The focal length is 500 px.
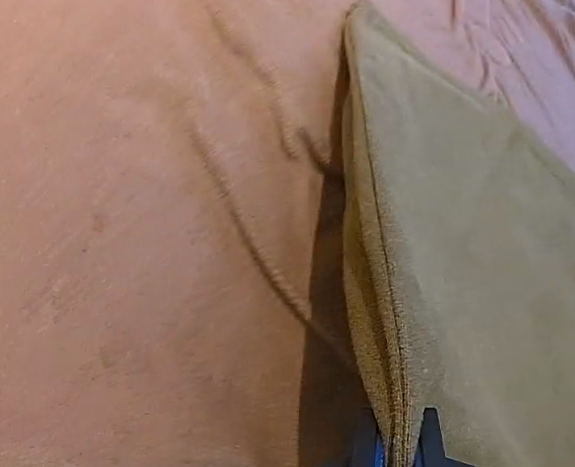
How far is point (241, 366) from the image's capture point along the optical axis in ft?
0.581

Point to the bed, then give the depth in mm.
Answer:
(27, 218), 160 mm

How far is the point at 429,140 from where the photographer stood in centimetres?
29.5

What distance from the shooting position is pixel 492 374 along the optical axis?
237mm

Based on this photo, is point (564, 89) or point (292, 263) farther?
point (564, 89)

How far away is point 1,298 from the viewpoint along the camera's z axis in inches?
5.71

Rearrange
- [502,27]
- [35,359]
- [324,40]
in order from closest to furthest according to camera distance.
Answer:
[35,359], [324,40], [502,27]

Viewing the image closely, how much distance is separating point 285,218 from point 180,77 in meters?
0.083

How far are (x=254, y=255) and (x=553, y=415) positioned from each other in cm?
20.2

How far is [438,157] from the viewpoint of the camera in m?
0.292

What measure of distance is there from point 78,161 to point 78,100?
0.030 meters

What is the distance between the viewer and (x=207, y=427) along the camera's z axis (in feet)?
0.527

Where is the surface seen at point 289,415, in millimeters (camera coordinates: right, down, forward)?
(-1, 68, 177)

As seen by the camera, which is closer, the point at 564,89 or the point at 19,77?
the point at 19,77

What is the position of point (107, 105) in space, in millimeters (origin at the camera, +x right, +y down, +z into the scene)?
(-77, -54, 195)

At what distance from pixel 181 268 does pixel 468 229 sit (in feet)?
0.573

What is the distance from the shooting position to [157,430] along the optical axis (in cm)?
15.3

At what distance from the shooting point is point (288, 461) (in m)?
0.168
